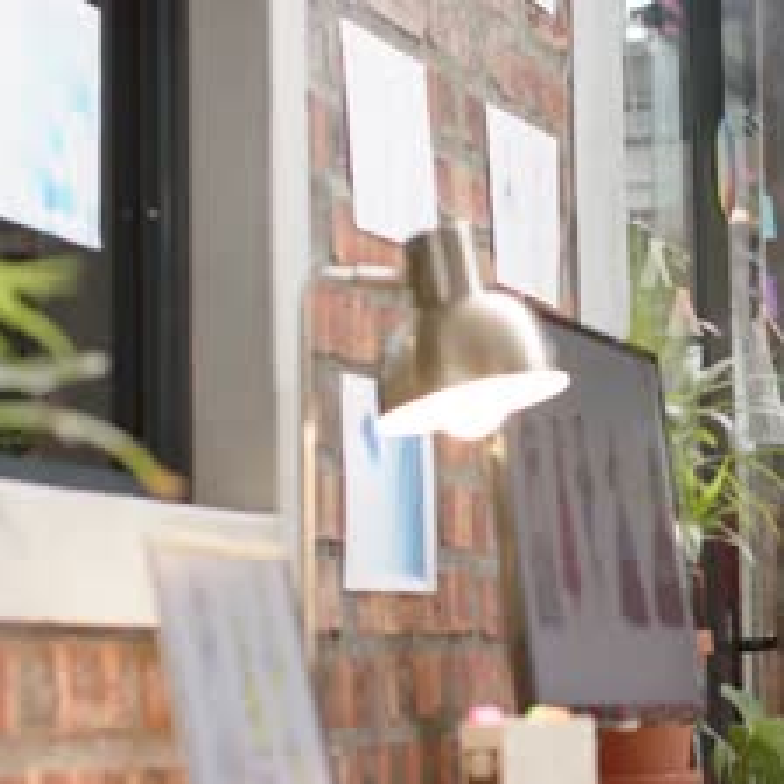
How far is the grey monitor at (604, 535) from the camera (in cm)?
236.1
